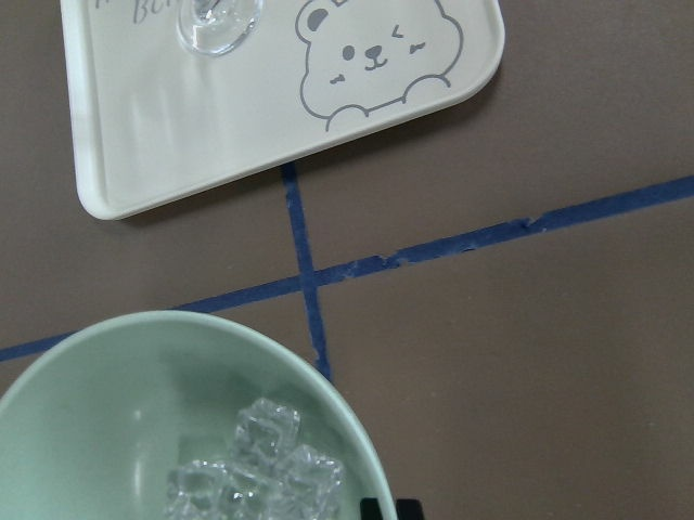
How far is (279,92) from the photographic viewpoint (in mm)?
328

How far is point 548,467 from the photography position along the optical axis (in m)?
0.253

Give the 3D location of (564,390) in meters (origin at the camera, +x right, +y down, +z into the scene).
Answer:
(0.109, 0.067, 0.253)

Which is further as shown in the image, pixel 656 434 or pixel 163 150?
pixel 163 150

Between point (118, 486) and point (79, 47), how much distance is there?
34.8 centimetres

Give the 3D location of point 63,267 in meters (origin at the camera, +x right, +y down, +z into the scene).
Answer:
(-0.223, 0.007, 0.391)

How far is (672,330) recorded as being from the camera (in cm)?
23.8

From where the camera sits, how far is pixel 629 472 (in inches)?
9.43

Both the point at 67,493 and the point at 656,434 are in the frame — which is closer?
the point at 67,493

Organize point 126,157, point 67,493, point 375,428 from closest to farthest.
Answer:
1. point 67,493
2. point 375,428
3. point 126,157

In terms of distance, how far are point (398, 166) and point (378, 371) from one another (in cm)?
12.0

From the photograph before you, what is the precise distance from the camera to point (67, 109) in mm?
404

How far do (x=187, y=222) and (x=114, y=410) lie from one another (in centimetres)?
18.2

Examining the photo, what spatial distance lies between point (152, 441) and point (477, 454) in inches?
6.49

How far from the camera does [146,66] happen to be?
0.373 metres

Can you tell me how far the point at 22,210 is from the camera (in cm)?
41.5

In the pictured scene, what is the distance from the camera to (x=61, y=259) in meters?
0.393

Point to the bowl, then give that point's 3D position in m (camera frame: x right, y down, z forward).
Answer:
[108, 411], at (-0.090, 0.058, 0.188)
